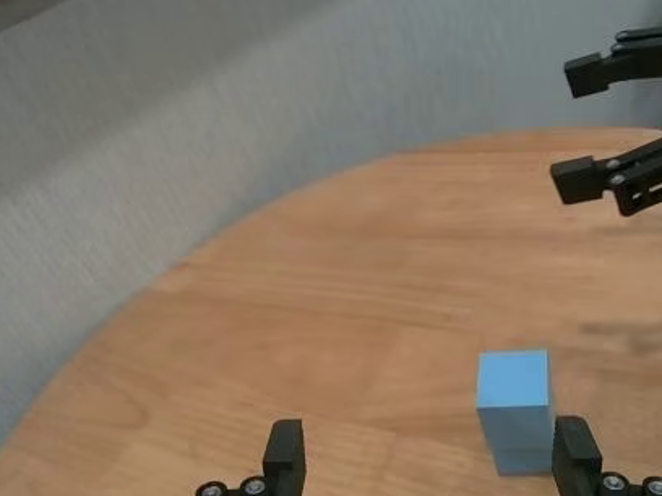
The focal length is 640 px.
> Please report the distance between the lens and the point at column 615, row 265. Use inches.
14.7in.
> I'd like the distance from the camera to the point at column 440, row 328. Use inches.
15.1in.
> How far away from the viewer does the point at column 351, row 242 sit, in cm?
48.6cm.
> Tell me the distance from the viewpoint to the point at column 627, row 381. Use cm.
31.0cm.
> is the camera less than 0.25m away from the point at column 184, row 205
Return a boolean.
False
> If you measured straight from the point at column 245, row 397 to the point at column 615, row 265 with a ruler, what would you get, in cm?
24.1cm.
